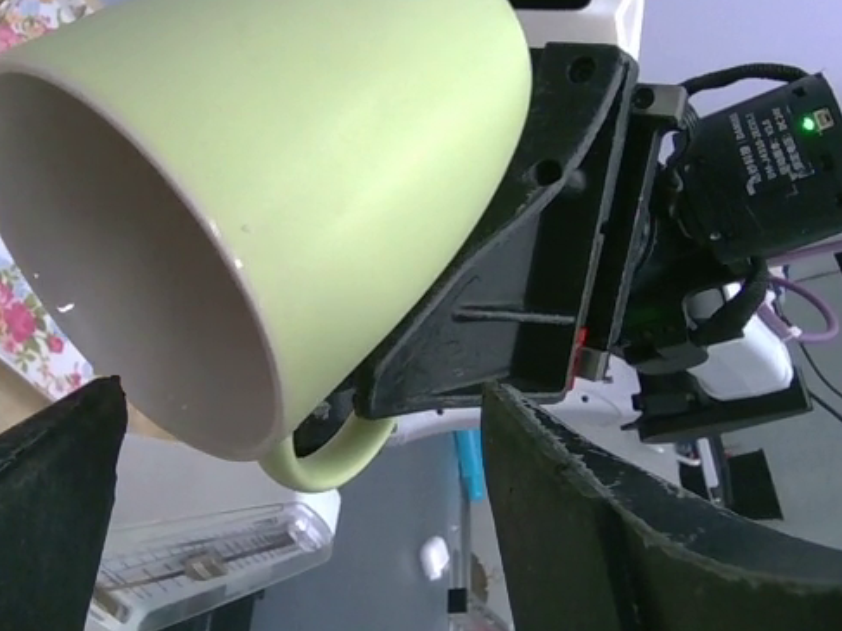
> Which half of the frame is the worse place to drop a tool that must not touch the mug, right or left?
left
> If this photo were rotated 180 degrees, would the mug end up right of centre?
yes
> Trimming the image from the bottom edge upward, which of the handle or the mug stays visible longer?
the mug
> If a portrait-mode effect kept the foreground crisp and blurred the background, which of the mug or the handle would end up sharper?
the mug
> To crop the mug out of the photo while keeping the handle, which edge should you trim from: bottom or top?
top
